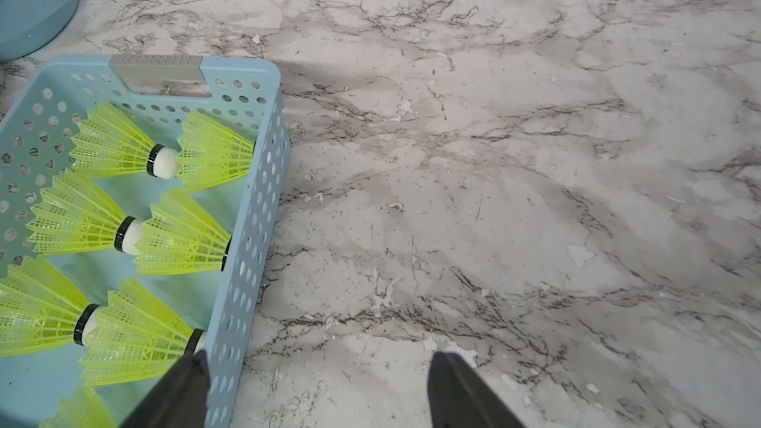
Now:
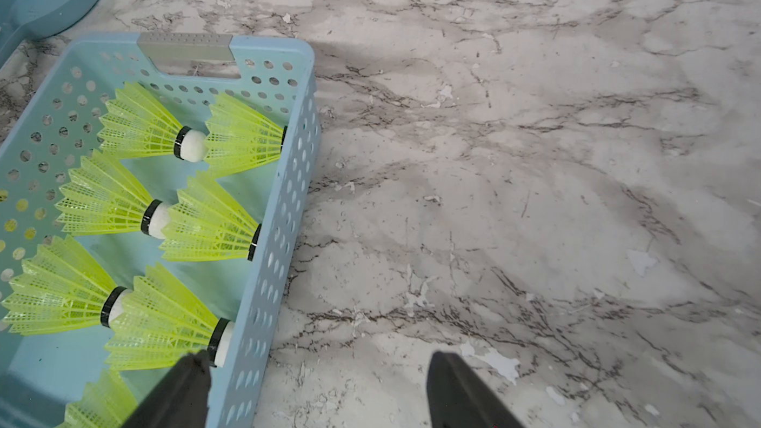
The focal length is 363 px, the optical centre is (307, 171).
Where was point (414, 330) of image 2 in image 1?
[381, 329]
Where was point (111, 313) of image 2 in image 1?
[85, 329]
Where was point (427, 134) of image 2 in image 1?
[389, 146]
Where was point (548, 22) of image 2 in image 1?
[495, 42]
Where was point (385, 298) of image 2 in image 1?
[353, 301]
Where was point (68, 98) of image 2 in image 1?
[39, 119]
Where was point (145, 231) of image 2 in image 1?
[119, 247]
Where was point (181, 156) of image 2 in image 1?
[154, 173]
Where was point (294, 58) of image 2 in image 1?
[262, 77]
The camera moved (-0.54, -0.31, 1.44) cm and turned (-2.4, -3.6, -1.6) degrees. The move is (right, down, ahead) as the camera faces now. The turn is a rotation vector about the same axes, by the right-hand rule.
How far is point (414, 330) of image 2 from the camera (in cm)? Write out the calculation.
Match in image 1: (381, 329)
Lens distortion: small, but non-square pixels can throw off triangulation
Depth by eye ≈ 23.1 cm
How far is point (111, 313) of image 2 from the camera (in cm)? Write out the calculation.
Match in image 1: (85, 329)
Lens distortion: small, but non-square pixels can throw off triangulation
Depth by eye ≈ 24.0 cm
